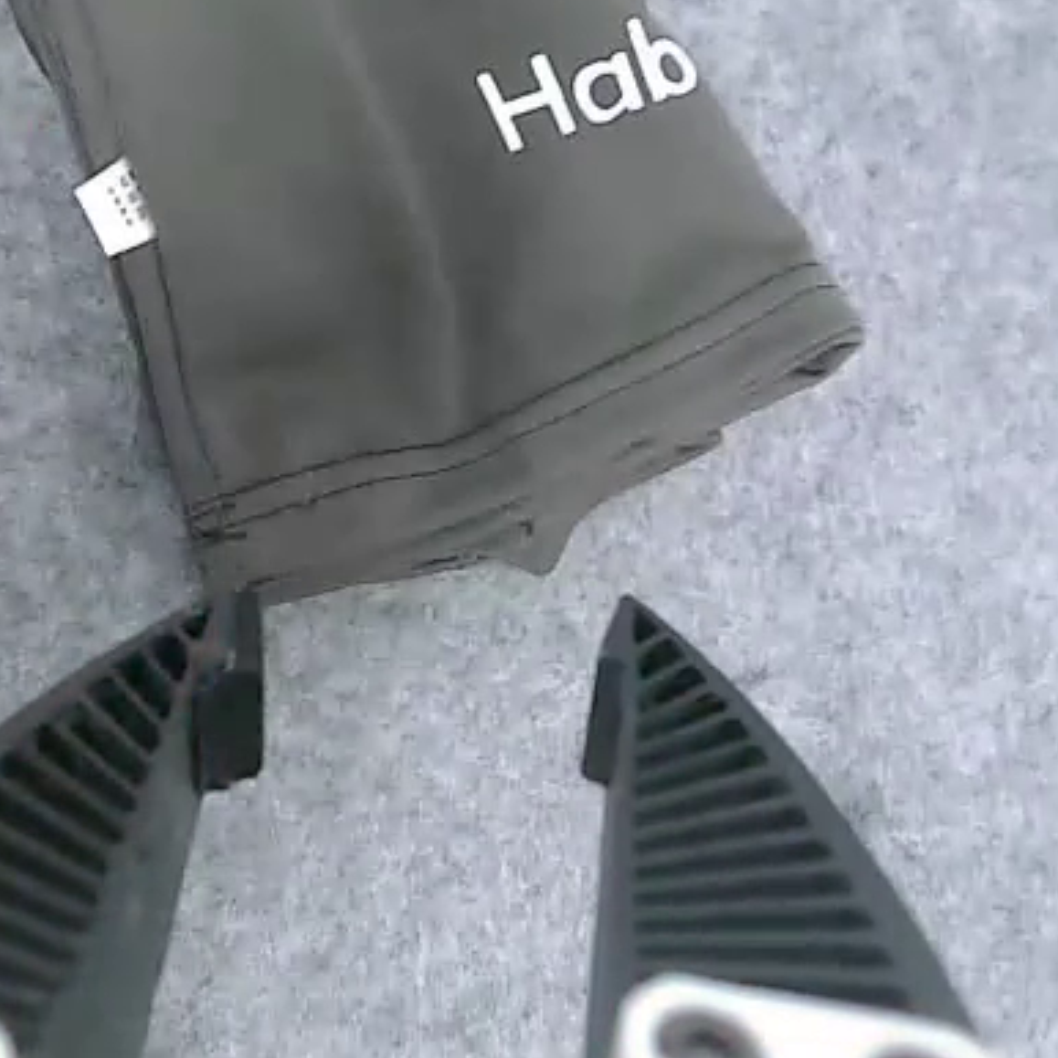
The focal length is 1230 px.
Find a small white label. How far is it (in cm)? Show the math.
Position in the image: (113, 201)
Endpoints: (99, 173), (134, 244)
Span in pixels = √((134 − 99)² + (244 − 173)²) = 79 px
Physical span ≈ 1.4 cm
Distance from the camera = focal length × physical span / span in pixels = 1230 × 1.4 / 79 = 21.8 cm
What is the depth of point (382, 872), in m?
0.273
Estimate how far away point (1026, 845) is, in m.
0.332
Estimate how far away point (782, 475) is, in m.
0.315
